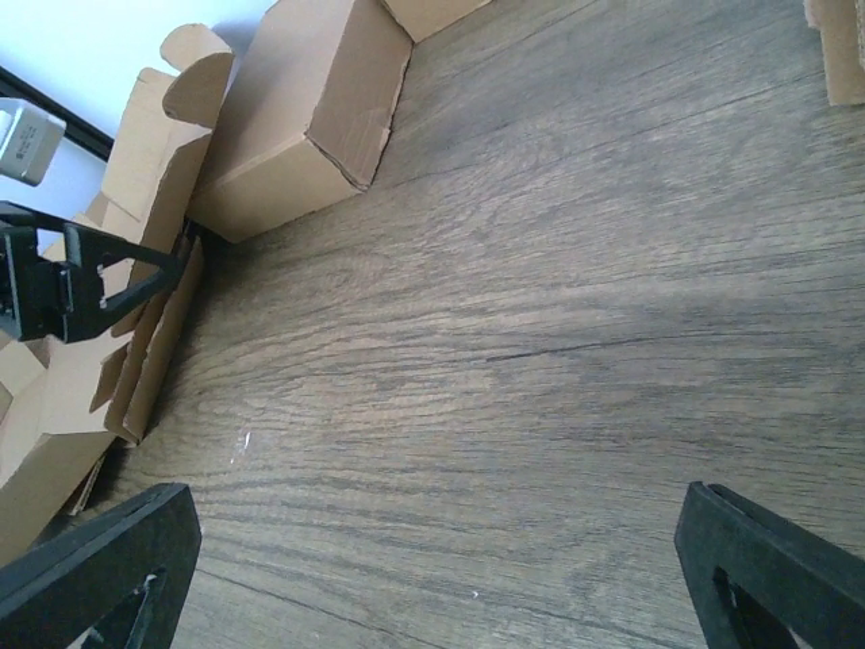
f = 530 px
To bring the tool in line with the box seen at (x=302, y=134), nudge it left.
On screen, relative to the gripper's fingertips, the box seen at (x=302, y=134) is higher.
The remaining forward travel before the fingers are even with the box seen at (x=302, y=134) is 30.4 cm.
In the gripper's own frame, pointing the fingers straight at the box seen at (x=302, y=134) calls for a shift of 9.2 cm left and 3.7 cm up.
